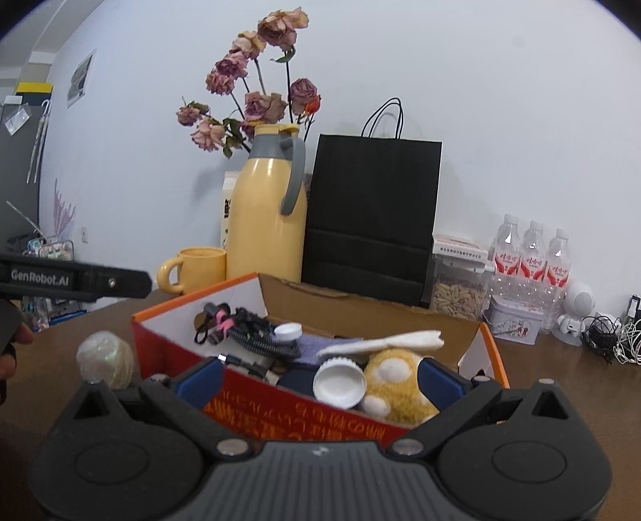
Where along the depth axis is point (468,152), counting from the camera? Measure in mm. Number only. 531
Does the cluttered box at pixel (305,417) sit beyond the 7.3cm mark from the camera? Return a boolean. true
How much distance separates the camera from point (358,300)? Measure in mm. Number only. 387
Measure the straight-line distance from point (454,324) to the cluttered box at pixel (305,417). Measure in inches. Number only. 9.7
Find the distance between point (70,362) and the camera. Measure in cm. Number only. 25.0
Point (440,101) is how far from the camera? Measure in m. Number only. 0.522
